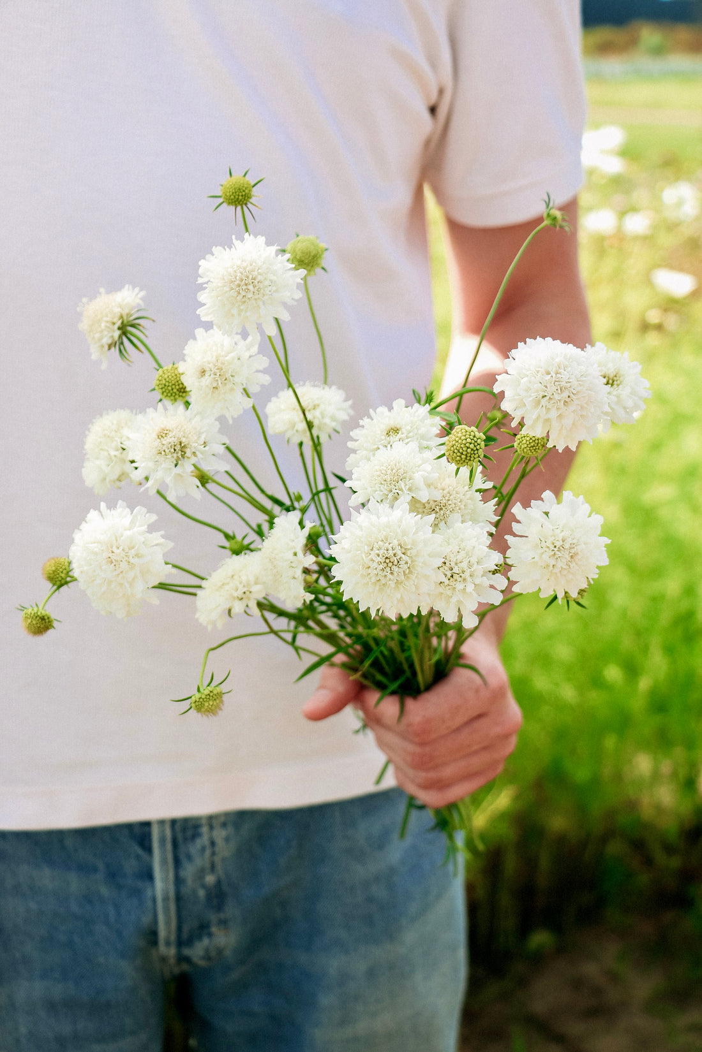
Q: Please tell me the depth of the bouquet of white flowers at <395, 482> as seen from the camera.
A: About 715 mm
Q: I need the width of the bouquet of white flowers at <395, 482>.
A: About 353 mm
